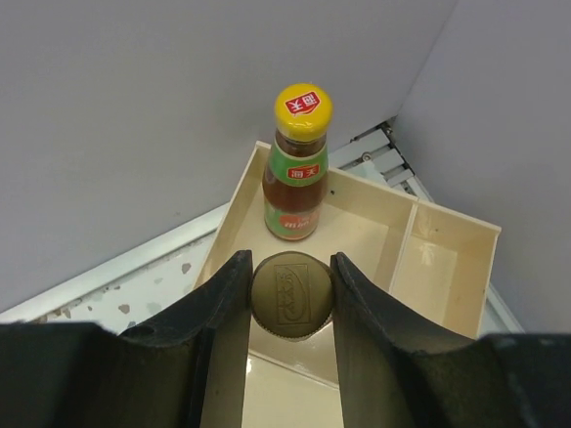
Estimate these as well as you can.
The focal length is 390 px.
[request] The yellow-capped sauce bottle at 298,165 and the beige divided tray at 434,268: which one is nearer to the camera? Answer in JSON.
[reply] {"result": "yellow-capped sauce bottle"}
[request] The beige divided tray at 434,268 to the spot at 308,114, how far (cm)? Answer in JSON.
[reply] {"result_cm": 24.6}
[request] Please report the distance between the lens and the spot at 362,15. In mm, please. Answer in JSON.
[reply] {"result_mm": 264}
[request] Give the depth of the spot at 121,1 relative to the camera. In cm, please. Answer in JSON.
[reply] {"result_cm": 16.7}
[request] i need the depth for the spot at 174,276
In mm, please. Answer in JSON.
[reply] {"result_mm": 377}
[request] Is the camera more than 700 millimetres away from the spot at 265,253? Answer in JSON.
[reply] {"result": false}
